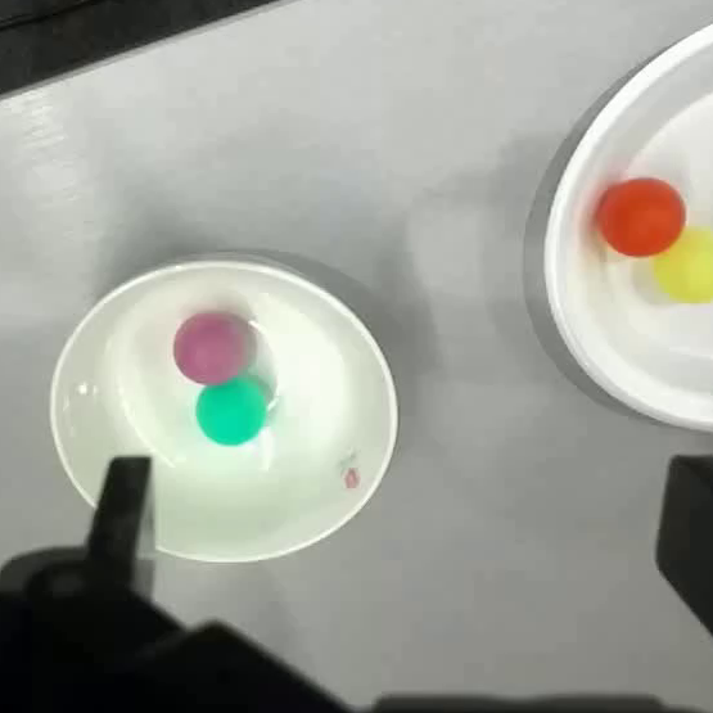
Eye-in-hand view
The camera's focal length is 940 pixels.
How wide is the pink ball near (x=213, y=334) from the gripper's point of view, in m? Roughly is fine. Roughly 0.04 meters
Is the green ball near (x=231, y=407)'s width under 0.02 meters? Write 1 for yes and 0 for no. 0
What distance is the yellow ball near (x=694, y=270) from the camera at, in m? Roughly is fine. Roughly 0.48 meters
